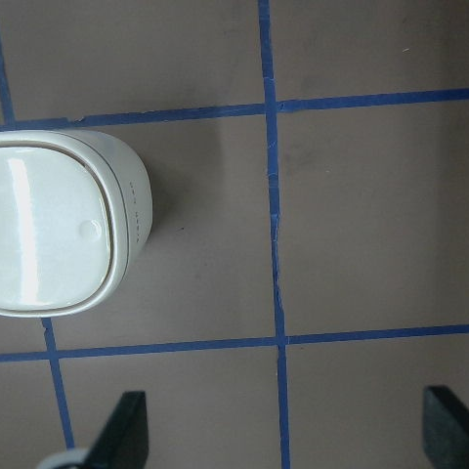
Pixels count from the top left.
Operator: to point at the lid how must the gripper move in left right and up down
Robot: Left 160 millimeters; up 55 millimeters
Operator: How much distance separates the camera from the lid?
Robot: 298 millimeters
